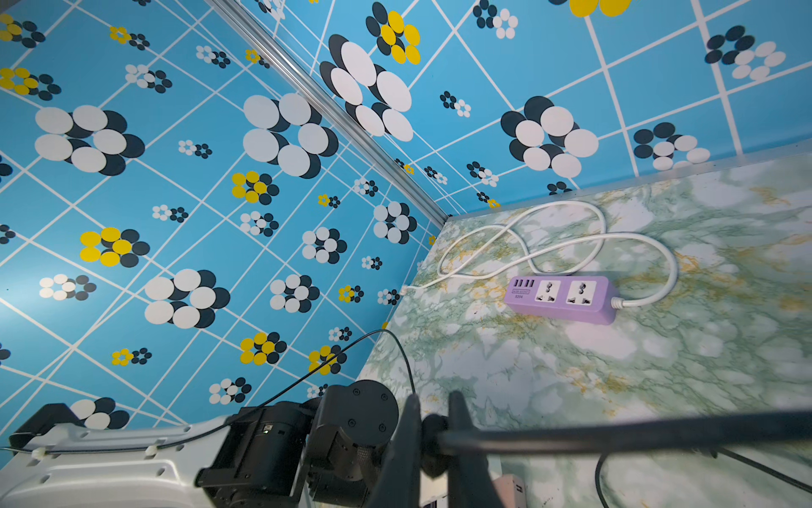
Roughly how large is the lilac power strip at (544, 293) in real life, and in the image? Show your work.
True size ≈ 15.0 cm
Edges: (507, 289), (610, 301)
Apparent size = √((610 − 507)² + (301 − 289)²) = 104 px
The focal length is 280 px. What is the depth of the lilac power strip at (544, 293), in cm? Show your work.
Depth = focal length × true size ÷ apparent size = 280 × 15.0 ÷ 104 = 40.4 cm
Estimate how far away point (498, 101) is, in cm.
52.2
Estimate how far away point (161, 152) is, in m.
0.631
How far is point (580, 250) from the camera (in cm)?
44.6
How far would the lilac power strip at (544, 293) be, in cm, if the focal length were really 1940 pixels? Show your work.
Depth = focal length × true size ÷ apparent size = 1940 × 15.0 ÷ 104 = 279.8 cm
